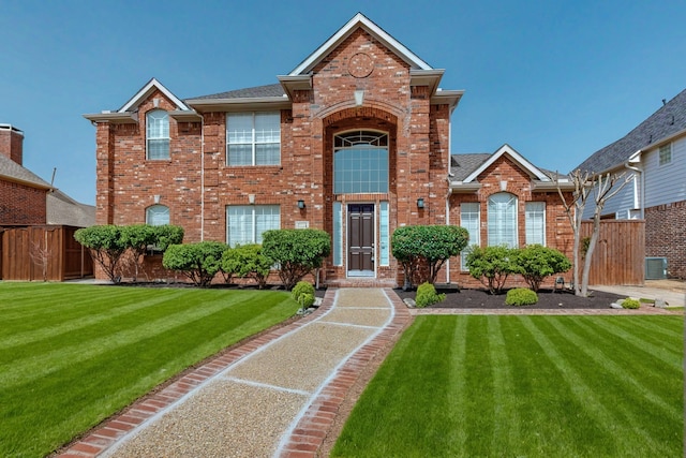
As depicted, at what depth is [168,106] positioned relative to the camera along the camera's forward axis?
47.6 ft

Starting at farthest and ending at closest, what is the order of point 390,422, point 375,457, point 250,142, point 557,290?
1. point 250,142
2. point 557,290
3. point 390,422
4. point 375,457

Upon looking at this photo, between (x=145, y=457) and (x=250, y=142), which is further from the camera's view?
(x=250, y=142)

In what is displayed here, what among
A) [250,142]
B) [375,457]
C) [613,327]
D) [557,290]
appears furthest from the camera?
[250,142]

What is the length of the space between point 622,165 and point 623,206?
209cm

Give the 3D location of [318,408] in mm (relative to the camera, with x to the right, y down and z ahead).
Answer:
(-251, 1865, 3828)

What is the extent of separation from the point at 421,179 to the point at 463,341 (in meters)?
7.21

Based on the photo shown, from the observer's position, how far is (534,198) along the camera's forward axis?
512 inches

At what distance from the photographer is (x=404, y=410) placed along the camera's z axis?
12.0 ft

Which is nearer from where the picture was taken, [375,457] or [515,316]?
[375,457]

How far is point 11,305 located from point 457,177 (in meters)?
13.0

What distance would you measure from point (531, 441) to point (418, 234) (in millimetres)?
7924

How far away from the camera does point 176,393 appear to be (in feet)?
13.5

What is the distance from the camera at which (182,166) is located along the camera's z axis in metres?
14.4

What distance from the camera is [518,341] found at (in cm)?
596

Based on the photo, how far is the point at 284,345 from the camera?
595 cm

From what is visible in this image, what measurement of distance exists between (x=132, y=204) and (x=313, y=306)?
982cm

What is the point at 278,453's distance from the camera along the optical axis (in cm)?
300

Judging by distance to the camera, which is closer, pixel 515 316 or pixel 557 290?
pixel 515 316

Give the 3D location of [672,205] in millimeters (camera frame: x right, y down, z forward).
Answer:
(13850, -991, 15438)

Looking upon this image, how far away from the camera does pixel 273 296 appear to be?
984 centimetres

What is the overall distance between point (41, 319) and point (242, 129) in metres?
9.16

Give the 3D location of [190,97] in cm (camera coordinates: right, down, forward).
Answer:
(-600, -518, 1442)
